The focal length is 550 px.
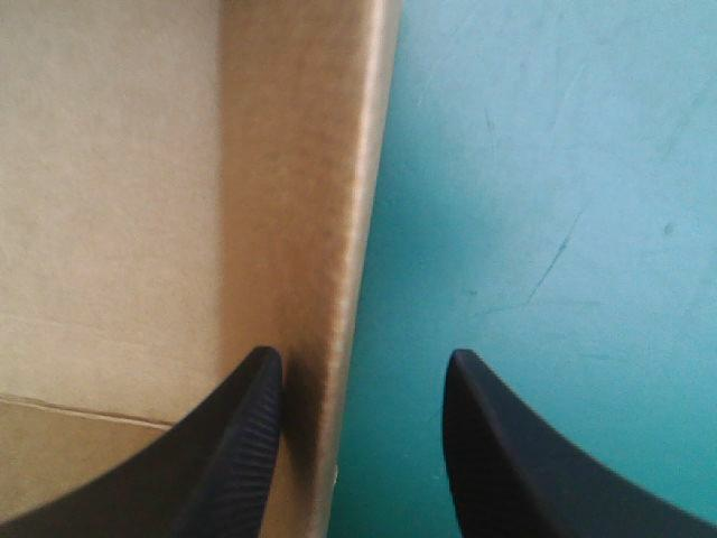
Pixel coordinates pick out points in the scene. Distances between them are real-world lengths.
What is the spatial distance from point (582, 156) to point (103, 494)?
0.590 ft

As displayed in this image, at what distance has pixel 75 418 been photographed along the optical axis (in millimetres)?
213

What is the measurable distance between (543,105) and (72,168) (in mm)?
168

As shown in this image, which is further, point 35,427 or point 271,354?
point 35,427

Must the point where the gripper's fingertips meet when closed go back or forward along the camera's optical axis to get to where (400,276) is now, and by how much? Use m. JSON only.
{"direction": "forward", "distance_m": 0.086}

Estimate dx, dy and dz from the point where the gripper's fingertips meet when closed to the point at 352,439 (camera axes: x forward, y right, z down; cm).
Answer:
(10.2, -0.3, 4.7)

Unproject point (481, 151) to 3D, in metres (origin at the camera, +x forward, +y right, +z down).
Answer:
(0.198, 0.044, -0.033)

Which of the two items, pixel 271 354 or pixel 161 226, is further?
pixel 161 226

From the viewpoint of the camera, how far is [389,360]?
0.216 m

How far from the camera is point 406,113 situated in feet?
0.645

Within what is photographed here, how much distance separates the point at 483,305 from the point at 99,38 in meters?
0.165

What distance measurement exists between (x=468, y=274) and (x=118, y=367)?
138 mm

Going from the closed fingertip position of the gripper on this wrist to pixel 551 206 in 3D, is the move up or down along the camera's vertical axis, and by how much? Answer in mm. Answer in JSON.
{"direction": "up", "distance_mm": 45}

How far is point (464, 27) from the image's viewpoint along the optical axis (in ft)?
0.623

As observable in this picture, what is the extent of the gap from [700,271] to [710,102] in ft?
0.195

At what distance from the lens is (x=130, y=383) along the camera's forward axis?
0.214 m

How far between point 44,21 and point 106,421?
0.146 meters

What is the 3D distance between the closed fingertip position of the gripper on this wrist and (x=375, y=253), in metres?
0.090

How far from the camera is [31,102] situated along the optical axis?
0.194m

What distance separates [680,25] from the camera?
0.186 metres

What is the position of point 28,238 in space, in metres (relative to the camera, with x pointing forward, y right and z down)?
(0.204, -0.120, -0.002)

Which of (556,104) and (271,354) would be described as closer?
(271,354)

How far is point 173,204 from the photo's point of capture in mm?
200

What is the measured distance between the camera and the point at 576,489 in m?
0.070

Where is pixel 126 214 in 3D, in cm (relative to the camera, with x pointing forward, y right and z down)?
(20.1, -8.4, -1.0)
